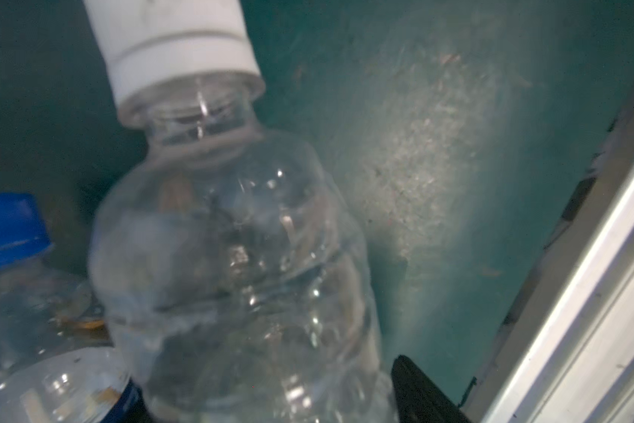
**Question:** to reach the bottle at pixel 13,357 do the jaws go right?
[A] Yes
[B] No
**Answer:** B

